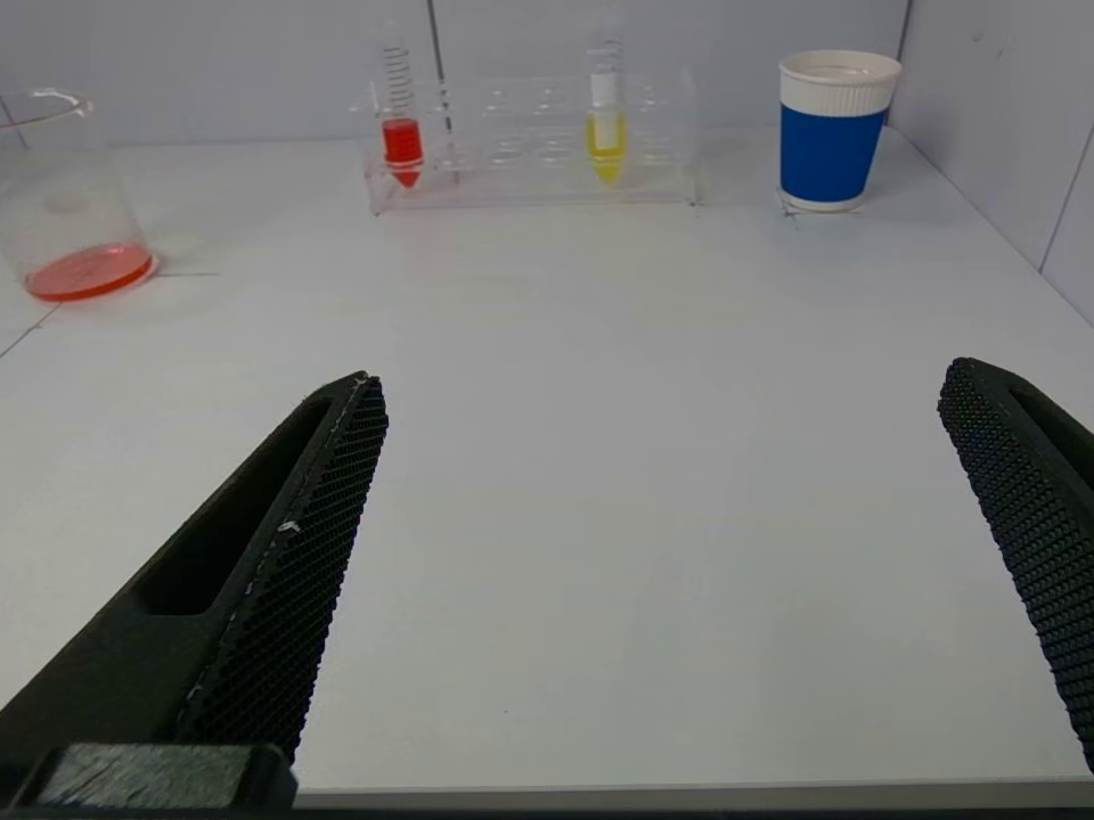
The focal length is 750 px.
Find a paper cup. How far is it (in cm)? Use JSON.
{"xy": [835, 89], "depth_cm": 45.8}
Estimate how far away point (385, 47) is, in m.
0.48
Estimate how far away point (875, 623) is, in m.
0.26
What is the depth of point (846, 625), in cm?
25.4
